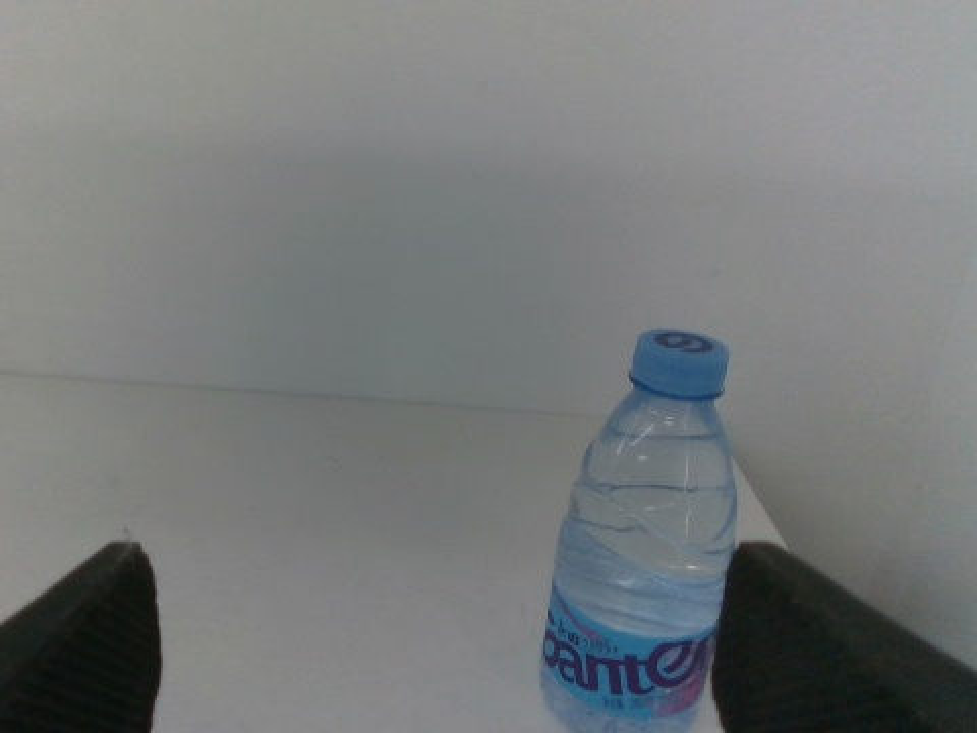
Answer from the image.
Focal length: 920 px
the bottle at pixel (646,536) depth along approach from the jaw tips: 7 in.
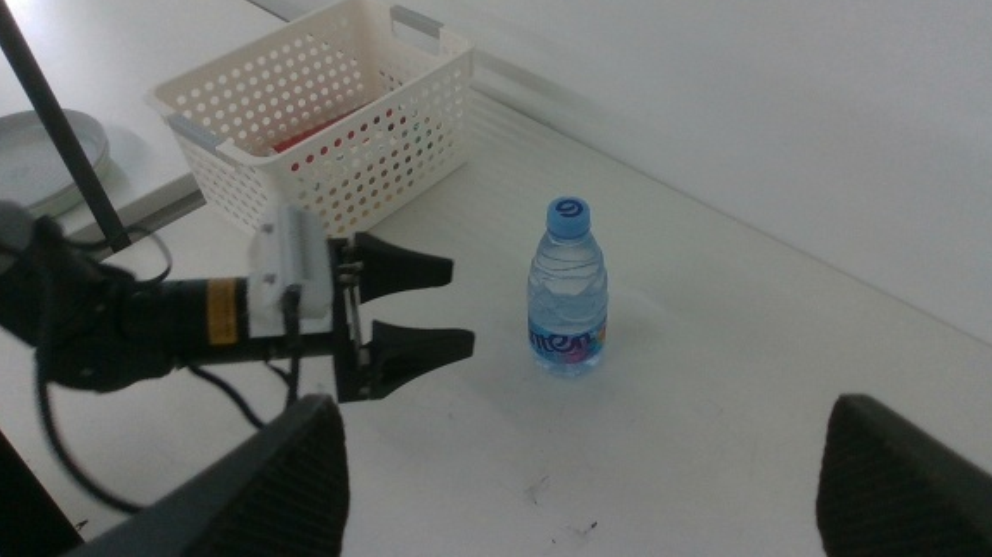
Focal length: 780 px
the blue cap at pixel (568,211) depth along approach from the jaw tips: 17 in.
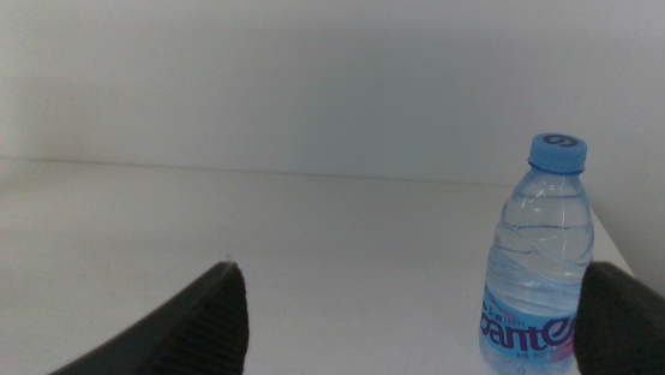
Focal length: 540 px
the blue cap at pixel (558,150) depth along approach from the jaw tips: 8 in.
